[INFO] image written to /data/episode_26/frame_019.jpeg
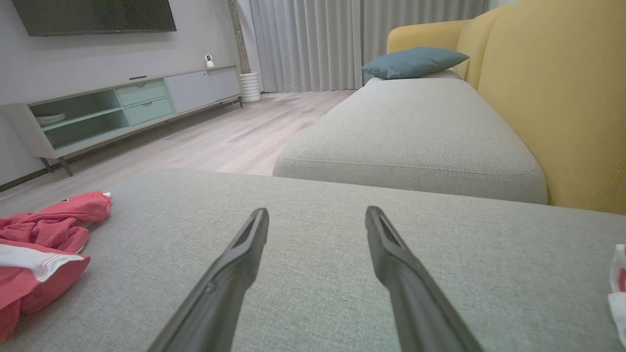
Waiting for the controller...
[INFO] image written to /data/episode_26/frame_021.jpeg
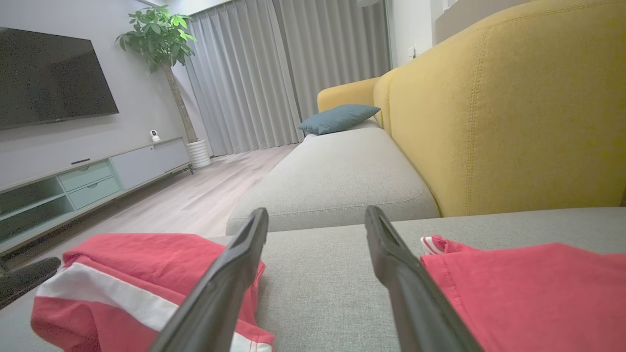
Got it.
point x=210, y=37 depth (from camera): 3.41 metres.
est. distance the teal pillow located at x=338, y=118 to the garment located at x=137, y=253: 1.57 metres.
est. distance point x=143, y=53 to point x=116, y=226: 2.30 metres.
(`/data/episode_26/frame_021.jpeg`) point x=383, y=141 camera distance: 1.08 metres.
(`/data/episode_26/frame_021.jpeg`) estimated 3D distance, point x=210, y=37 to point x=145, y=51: 0.95 metres.
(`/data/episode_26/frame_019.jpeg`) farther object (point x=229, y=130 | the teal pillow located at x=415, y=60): Point x=229, y=130.
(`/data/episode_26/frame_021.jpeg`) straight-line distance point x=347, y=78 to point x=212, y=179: 2.32 metres.
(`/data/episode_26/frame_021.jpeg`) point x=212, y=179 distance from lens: 2.62 metres.
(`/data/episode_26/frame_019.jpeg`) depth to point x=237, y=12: 3.06 metres.
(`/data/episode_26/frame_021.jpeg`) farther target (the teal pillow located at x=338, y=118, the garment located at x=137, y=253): The teal pillow.
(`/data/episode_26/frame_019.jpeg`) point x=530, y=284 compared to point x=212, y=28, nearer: Point x=530, y=284.
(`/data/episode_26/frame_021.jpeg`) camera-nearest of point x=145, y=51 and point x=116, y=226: Point x=116, y=226.
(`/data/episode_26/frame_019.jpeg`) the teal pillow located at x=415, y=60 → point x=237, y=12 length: 2.83 metres.
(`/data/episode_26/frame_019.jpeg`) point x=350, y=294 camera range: 0.17 metres.
